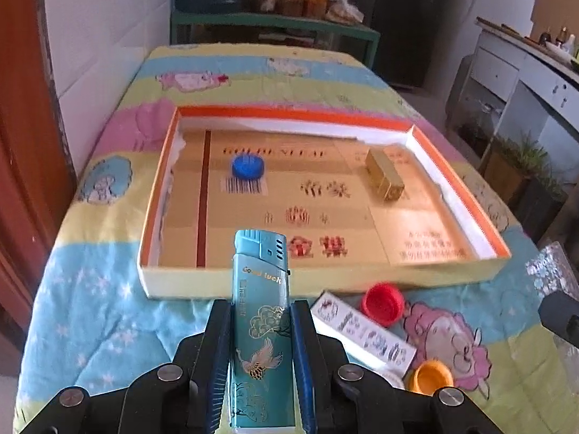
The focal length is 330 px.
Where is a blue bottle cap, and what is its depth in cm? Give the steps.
Location: (247, 166)
Edge pixels: (231, 167), (264, 167)
Size in pixels = 264 - 231 = 33 px
True size ≈ 3.0 cm
Distance = focal length * true size / size in pixels = 330 * 3.0 / 33 = 30.0 cm
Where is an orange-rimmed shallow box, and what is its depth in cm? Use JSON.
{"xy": [350, 240], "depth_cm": 26.6}
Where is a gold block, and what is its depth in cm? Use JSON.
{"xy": [386, 180], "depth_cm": 30.5}
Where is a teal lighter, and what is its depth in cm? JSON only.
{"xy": [262, 362], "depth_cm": 11.1}
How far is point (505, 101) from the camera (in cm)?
110.5
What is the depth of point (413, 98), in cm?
210.9
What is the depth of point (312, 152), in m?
0.36
